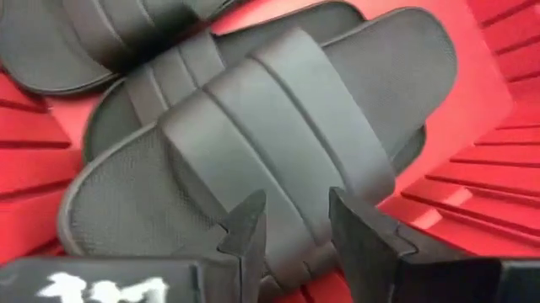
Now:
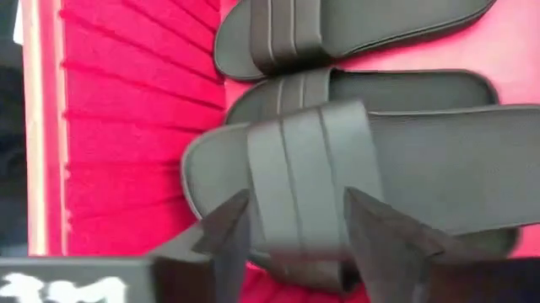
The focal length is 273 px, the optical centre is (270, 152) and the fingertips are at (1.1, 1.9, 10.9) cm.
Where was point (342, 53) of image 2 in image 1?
[209, 10]
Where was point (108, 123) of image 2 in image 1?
out of view
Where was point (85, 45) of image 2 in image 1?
out of view
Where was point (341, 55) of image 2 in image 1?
[209, 15]
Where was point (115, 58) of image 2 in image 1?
out of view
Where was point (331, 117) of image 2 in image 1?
[275, 59]
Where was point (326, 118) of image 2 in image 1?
[271, 62]
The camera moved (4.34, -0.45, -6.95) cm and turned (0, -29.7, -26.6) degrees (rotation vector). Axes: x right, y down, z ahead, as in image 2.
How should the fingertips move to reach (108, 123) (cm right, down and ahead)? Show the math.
In image 1: out of view, so can't triangulate
Estimated depth ≈ 18.7 cm
Right of the camera ≈ -11.3 cm
Down from the camera ≈ -2.0 cm
Offset = (right, down, depth) - fingertips = (-11.3, -2.0, 18.7) - (1.1, 1.9, 10.9) = (-12.4, -3.9, 7.8) cm
Between the fingers? no
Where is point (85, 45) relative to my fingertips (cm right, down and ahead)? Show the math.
In image 1: out of view, so can't triangulate
Estimated depth ≈ 18.0 cm
Right of the camera ≈ -12.4 cm
Down from the camera ≈ -7.2 cm
Offset = (right, down, depth) - fingertips = (-12.4, -7.2, 18.0) - (1.1, 1.9, 10.9) = (-13.5, -9.1, 7.1) cm
Between the fingers? no
